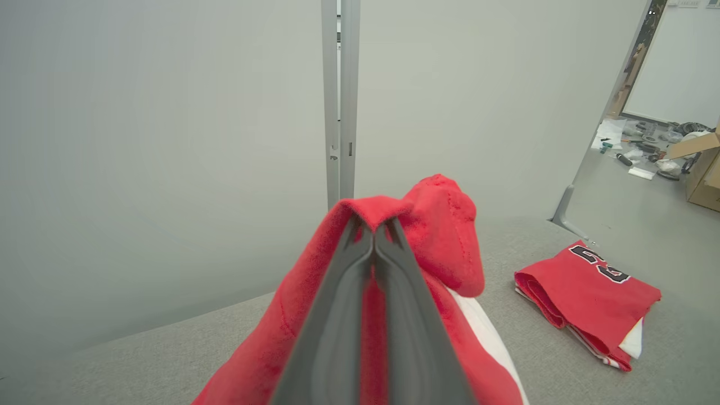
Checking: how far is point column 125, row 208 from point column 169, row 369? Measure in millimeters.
I get 251 mm.

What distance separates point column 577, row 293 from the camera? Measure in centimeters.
The camera is 42.9 cm from point column 577, row 293.

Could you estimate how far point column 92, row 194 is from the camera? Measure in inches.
I'd say 15.3 in.

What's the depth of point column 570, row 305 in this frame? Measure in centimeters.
That's 41.0 cm.

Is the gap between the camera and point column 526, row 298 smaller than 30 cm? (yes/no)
No

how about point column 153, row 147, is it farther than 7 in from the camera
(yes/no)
Yes

